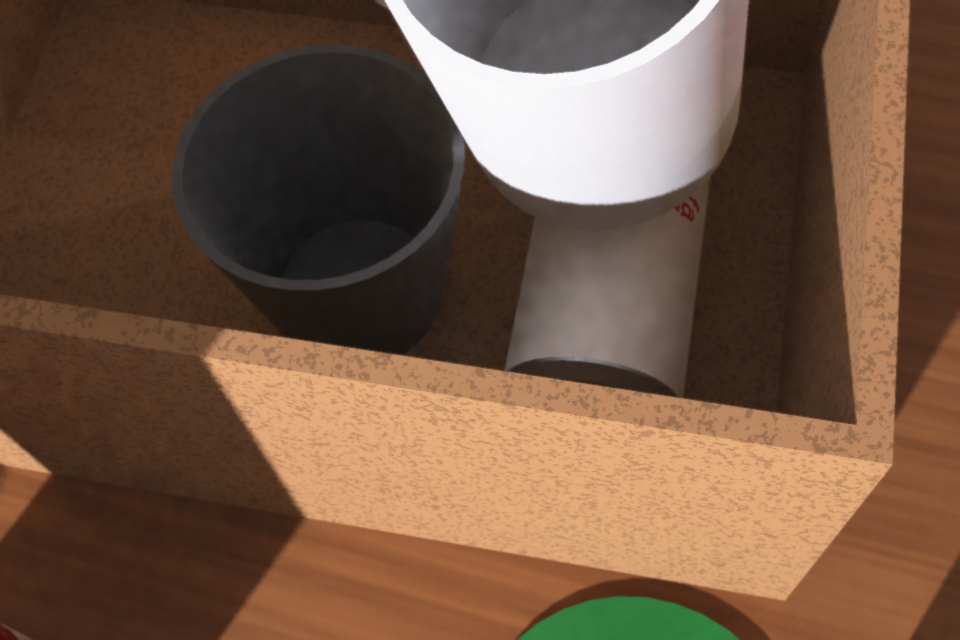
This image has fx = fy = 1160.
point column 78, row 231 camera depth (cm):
41.0
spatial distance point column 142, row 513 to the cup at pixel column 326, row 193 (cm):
11.9
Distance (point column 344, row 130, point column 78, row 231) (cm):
11.2
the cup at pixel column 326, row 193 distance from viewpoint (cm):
38.8
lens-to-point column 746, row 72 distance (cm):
42.6
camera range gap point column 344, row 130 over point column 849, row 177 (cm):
7.2
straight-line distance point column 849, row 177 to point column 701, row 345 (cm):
9.7
